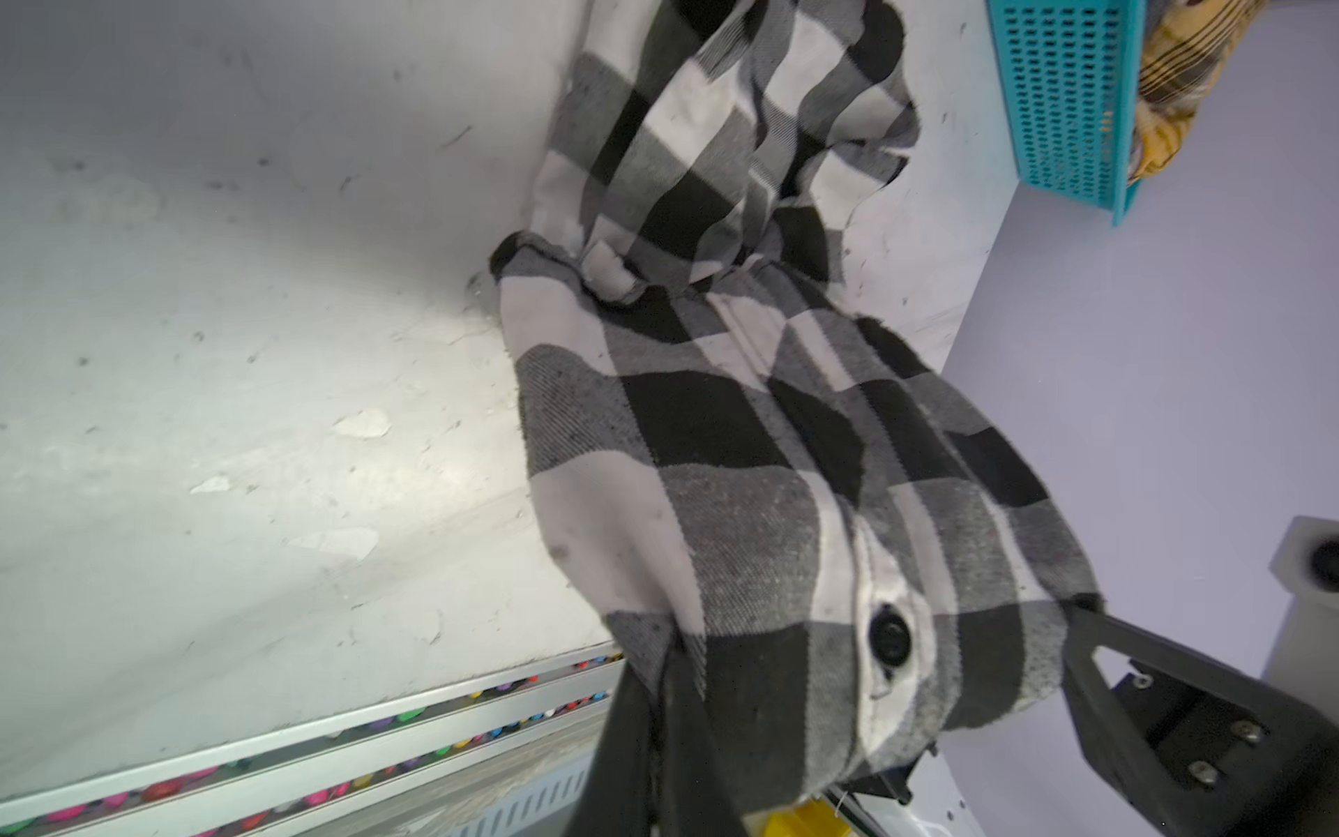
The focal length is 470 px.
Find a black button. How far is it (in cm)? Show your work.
Pixel: (890, 637)
Edge pixels: (871, 620), (908, 657)
Apparent span = √((908 - 871)² + (657 - 620)²) = 52 px
True span ≈ 1.3 cm
Distance = focal length · true span / apparent span = 470 · 1.3 / 52 = 11.8 cm
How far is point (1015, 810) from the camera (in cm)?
57.2
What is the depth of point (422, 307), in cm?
17.6
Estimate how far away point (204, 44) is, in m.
0.122
